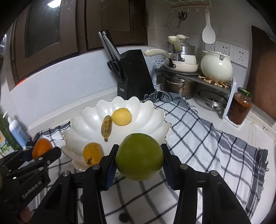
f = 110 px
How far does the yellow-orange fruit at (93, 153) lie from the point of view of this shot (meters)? 0.21 m
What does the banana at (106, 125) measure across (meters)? 0.03 m
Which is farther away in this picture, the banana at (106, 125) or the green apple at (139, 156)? The banana
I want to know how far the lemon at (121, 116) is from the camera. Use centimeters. 32 cm
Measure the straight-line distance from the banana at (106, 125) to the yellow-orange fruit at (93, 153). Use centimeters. 11 cm
